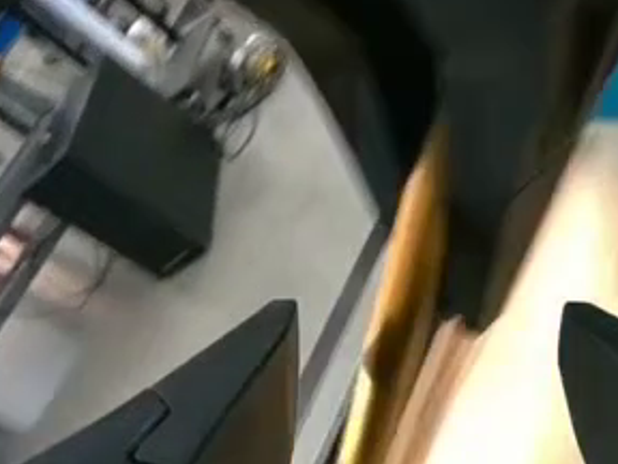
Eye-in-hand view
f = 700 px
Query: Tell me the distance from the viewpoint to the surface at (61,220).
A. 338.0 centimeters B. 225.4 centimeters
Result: B
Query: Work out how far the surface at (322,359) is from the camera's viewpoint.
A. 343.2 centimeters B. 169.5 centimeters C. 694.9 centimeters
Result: B
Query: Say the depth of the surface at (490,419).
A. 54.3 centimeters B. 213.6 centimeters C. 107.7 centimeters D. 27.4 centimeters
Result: D
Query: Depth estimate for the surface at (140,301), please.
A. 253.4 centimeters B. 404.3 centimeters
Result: A
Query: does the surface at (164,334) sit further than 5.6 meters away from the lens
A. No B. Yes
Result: A
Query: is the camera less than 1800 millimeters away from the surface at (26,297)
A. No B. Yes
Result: A
